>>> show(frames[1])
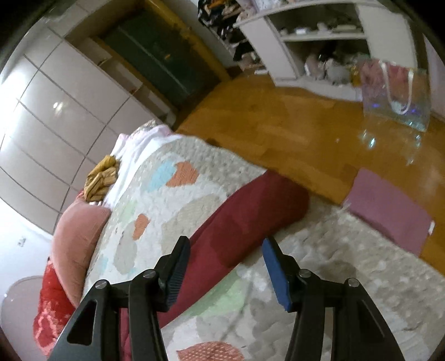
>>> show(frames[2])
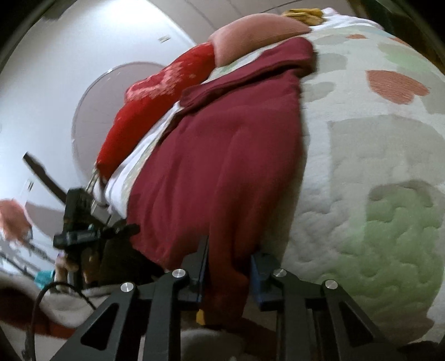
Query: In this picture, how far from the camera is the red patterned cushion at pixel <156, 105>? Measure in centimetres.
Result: 58.0 centimeters
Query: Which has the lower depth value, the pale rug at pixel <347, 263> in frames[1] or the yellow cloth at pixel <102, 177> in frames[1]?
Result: the pale rug
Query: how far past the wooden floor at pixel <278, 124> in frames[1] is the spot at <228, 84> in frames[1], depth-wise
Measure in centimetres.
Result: 87.2 centimeters
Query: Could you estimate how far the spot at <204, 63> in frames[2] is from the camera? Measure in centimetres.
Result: 62.0 centimeters
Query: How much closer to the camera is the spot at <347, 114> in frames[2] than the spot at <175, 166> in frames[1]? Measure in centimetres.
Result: 24.5 centimeters
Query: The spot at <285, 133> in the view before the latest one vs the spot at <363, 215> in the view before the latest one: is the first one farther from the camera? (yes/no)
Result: yes
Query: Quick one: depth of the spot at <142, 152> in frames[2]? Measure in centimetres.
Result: 49.8 centimeters
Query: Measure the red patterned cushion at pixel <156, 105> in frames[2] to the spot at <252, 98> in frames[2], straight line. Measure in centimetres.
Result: 52.8 centimeters
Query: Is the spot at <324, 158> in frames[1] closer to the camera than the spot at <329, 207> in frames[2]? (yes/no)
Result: no
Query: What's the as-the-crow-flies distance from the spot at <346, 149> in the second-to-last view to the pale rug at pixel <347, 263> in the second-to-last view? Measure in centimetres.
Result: 80.8 centimeters
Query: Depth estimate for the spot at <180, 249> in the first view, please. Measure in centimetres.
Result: 10.1 centimeters
